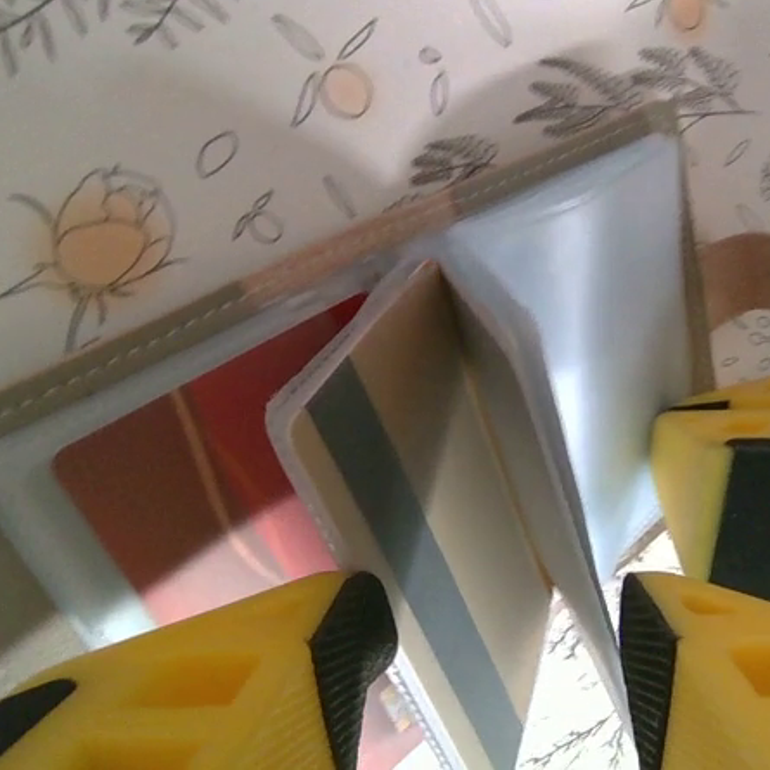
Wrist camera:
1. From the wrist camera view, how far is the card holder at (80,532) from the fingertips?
6.9 cm
